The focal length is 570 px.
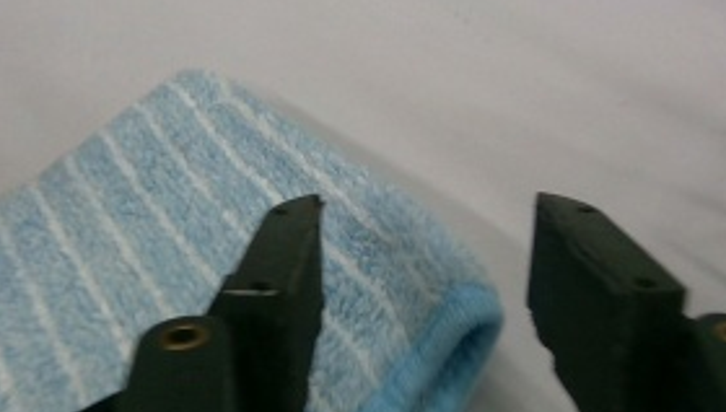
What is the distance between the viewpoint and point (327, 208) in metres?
0.15

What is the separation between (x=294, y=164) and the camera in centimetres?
16.0

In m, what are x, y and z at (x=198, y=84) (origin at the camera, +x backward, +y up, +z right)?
(-0.193, 0.042, -0.056)

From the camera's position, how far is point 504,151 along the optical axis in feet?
0.62

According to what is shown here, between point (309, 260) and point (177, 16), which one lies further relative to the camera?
point (177, 16)

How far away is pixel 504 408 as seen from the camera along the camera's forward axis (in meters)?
0.14

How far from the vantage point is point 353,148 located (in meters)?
0.20

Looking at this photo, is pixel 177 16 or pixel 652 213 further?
pixel 177 16

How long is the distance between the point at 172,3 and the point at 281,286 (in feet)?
0.79

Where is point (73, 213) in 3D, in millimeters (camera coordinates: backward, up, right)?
(-176, -2, -89)

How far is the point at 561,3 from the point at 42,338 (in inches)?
8.58

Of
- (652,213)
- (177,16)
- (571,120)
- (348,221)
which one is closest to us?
(348,221)

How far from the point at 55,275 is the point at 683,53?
22.2 centimetres

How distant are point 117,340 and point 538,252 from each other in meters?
0.11

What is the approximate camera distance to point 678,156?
0.18 meters

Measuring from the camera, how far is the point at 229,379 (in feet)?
0.20

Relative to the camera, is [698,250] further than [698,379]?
Yes

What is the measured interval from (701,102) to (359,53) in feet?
0.42

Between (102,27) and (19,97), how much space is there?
0.05m

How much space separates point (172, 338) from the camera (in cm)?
6.9

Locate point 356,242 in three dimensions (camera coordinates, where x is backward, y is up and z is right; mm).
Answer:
(-141, -9, -1)

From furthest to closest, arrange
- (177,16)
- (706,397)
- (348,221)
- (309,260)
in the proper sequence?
(177,16), (348,221), (309,260), (706,397)

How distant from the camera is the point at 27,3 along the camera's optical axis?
295 mm
